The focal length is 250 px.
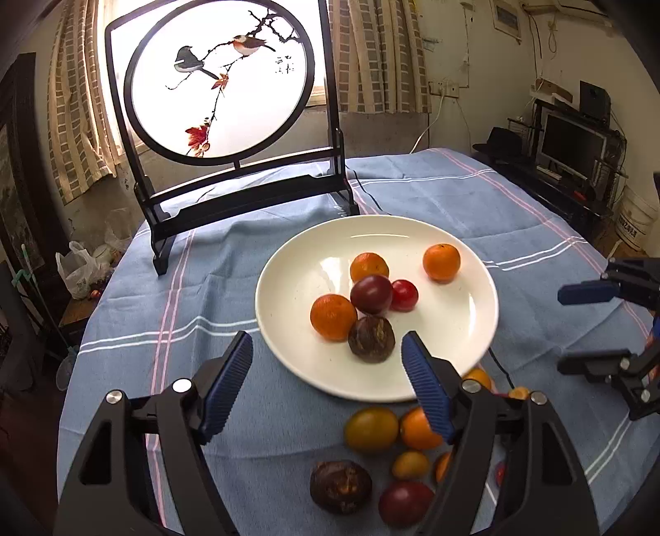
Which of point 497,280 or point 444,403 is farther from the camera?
point 497,280

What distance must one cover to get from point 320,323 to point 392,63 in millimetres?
1004

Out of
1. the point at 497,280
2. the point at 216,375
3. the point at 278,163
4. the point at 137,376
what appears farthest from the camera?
the point at 278,163

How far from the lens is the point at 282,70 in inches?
11.70

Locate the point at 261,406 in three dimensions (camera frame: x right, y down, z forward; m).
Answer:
(-0.056, 0.118, 0.193)

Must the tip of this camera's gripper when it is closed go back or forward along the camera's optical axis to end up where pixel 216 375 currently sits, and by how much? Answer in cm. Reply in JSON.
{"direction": "back", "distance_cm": 5.3}

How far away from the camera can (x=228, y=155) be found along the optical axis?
1.151 feet

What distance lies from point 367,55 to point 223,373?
1.009 m

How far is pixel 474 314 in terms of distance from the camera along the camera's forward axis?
0.230 meters

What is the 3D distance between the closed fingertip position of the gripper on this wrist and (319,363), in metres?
0.097

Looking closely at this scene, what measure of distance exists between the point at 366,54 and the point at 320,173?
58.5 cm

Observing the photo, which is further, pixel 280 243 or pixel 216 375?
pixel 280 243

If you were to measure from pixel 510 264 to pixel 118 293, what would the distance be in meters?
0.605

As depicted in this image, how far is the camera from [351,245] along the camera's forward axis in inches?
13.27

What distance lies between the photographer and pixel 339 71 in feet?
2.390

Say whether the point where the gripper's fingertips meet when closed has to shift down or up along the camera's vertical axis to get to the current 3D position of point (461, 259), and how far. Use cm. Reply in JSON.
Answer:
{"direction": "up", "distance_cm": 4.9}

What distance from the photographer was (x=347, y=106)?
832mm

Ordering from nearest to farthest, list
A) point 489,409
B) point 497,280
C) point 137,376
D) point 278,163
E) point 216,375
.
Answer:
point 489,409
point 216,375
point 137,376
point 497,280
point 278,163

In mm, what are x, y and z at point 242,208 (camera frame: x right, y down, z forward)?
(-144, -108, 409)

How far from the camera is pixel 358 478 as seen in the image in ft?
0.421

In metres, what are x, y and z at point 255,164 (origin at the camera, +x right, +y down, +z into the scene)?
(-0.115, -0.173, 0.373)

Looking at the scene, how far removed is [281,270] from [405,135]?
3.534 ft

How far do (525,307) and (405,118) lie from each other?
1075mm

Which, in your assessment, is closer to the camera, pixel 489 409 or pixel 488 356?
pixel 489 409

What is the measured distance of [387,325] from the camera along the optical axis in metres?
0.216

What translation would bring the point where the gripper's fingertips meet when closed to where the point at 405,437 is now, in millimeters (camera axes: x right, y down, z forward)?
(57, 83, 16)

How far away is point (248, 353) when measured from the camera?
108mm
